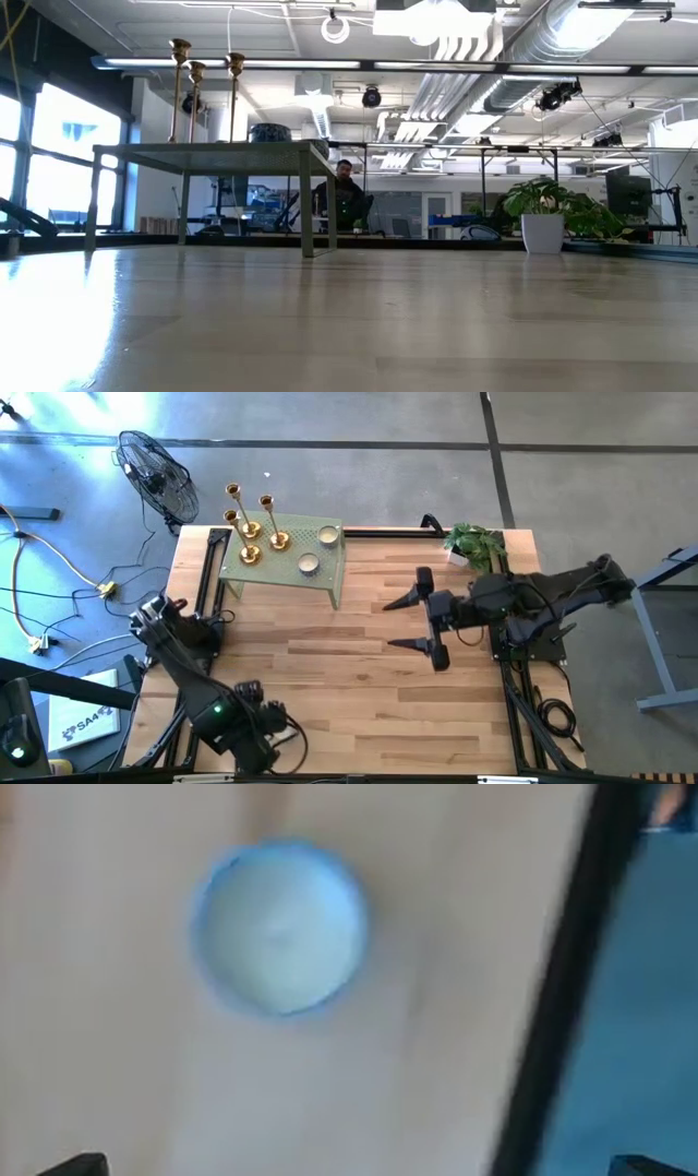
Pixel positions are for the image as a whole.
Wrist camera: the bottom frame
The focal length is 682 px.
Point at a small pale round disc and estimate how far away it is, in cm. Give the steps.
Location: (279, 925)
Edge pixels: (192, 928), (367, 928)
Size in pixels = 367 - 192 = 175 px
Actual size ≈ 6.0 cm
Depth = focal length × actual size / size in pixels = 682 × 6.0 / 175 = 23.4 cm
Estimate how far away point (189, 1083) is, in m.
0.283
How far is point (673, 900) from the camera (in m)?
1.100
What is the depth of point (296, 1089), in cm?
28.6
